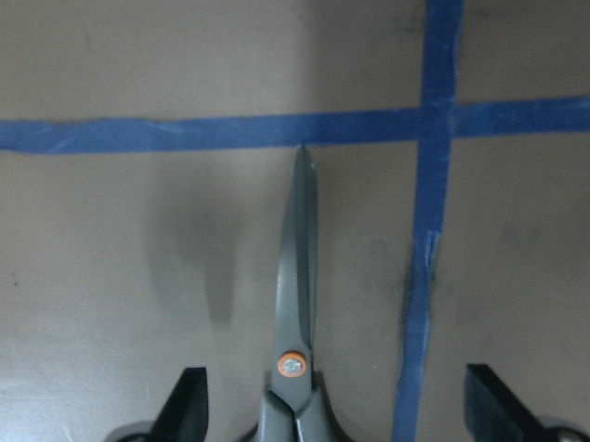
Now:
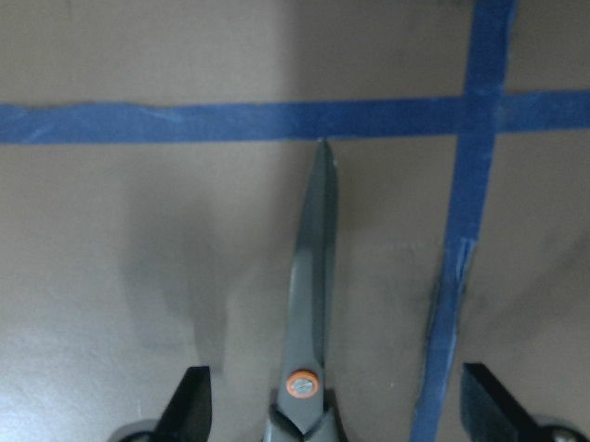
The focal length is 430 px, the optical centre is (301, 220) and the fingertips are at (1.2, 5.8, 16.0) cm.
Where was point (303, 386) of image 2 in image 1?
[293, 366]
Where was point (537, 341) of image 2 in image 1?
[502, 325]
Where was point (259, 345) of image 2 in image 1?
[254, 330]
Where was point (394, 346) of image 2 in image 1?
[374, 330]
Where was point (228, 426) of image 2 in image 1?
[228, 406]
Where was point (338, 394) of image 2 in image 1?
[326, 376]
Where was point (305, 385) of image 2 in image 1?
[294, 365]
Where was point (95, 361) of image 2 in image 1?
[108, 347]
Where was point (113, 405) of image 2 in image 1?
[125, 387]
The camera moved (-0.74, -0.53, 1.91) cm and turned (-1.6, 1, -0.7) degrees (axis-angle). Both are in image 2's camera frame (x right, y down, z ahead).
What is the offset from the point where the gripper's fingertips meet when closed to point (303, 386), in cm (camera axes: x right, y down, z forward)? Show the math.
Match in image 1: (293, 366)
Lens distortion: small
Corrected for the turn = (293, 366) rotated by (1.6, -1, 0.7) degrees = (284, 353)
Parallax in y = 353 - 386 = -33 px
Pixels from centre = 353 - 220 = 133 px
Depth = (focal length * move down - pixels from centre * move ahead) / parallax = (430 * (-0.53) - 133 * 1.91) / (-33) = (-227.9 - 254.03) / (-33) = -481.93 / (-33) = 14.6 cm
Right of the camera = (x - centre x) * depth / focal length = (303 - 301) * 14.6 / 430 = 0.1 cm
Down from the camera = (y - centre y) * depth / focal length = (386 - 220) * 14.6 / 430 = 5.6 cm
From the fingertips = (right, down, depth) - fingertips = (0.1, 5.6, 14.6) - (1.2, 5.8, 16.0) = (-1.1, -0.2, -1.4) cm
Would closing now pinch that exact spot? yes
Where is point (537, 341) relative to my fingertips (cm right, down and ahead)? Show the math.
Match in image 1: (502, 325)
Lens distortion: small
Corrected for the turn = (502, 325) rotated by (1.6, -1, 0.7) degrees = (490, 314)
Parallax in x = 490 - 537 = -47 px
Pixels from centre = 490 - 301 = 189 px
Depth = (focal length * move right - pixels from centre * move ahead) / parallax = (430 * (-0.74) - 189 * 1.91) / (-47) = (-318.2 - 360.99) / (-47) = -679.19 / (-47) = 14.5 cm
Right of the camera = (x - centre x) * depth / focal length = (537 - 301) * 14.5 / 430 = 8.0 cm
Down from the camera = (y - centre y) * depth / focal length = (341 - 220) * 14.5 / 430 = 4.1 cm
From the fingertips = (right, down, depth) - fingertips = (8.0, 4.1, 14.5) - (1.2, 5.8, 16.0) = (6.8, -1.7, -1.5) cm
Would closing now pinch that exact spot? no
